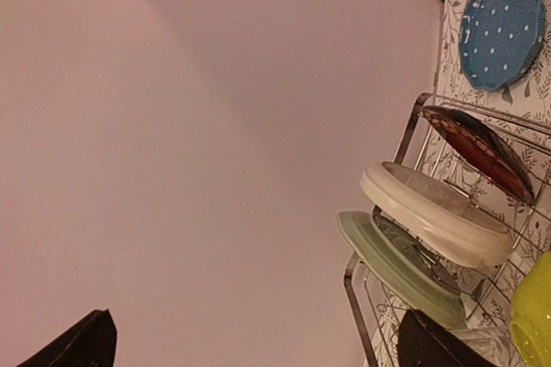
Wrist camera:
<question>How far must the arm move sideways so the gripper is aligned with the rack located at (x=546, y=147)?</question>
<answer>Right 0.323 meters.</answer>
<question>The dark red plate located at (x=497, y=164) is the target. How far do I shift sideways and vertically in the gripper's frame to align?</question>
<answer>Right 0.213 meters, then down 0.020 meters.</answer>
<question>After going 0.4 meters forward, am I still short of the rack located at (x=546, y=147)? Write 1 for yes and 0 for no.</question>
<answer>0</answer>
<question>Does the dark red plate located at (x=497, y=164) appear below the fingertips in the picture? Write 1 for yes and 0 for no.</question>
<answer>0.</answer>
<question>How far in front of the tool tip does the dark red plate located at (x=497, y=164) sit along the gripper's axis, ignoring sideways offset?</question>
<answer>~0.160 meters.</answer>
